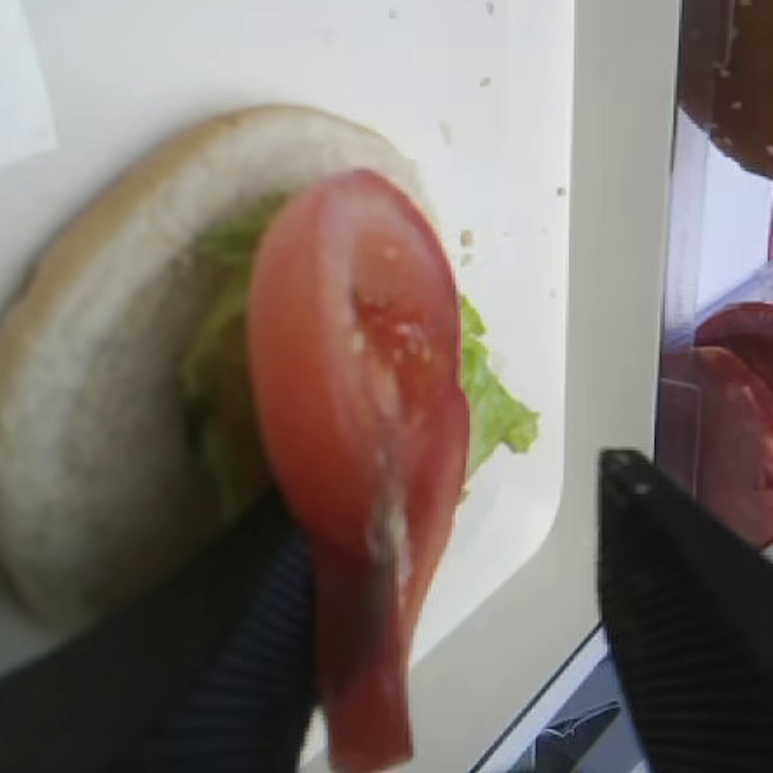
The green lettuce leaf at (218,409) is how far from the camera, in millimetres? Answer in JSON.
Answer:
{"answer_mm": 115}
